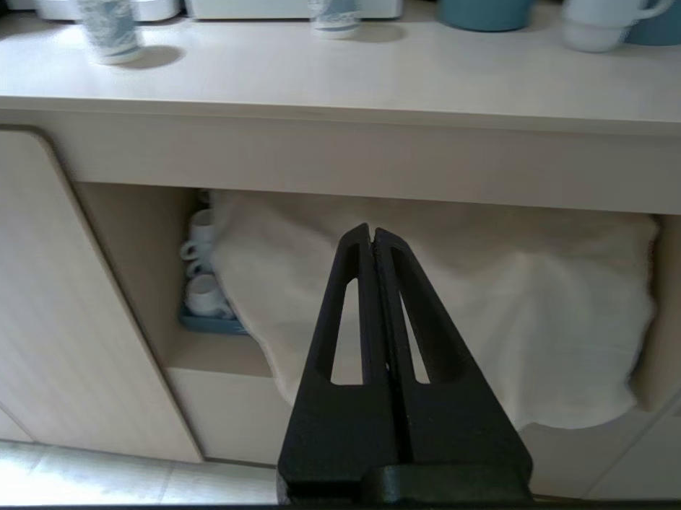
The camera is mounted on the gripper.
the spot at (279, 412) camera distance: 86.0 cm
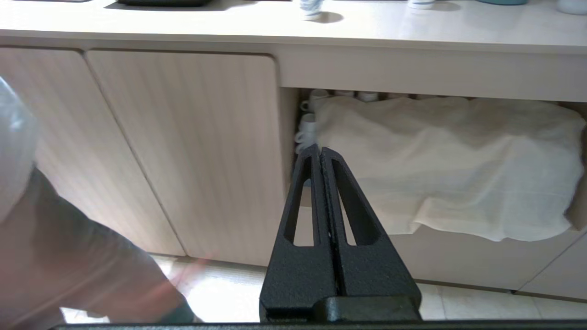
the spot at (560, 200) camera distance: 80.0 cm
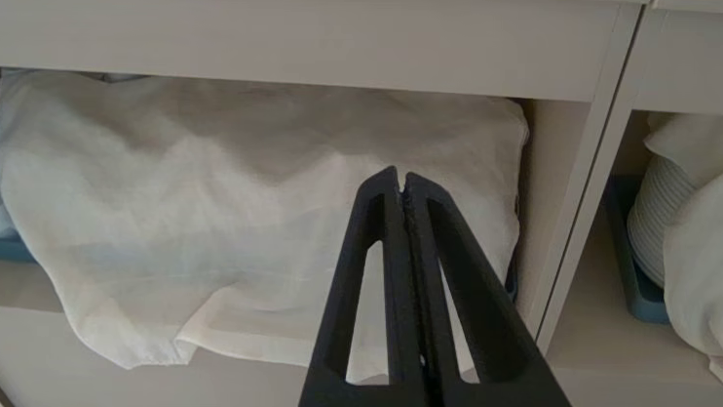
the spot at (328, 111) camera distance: 82.5 cm
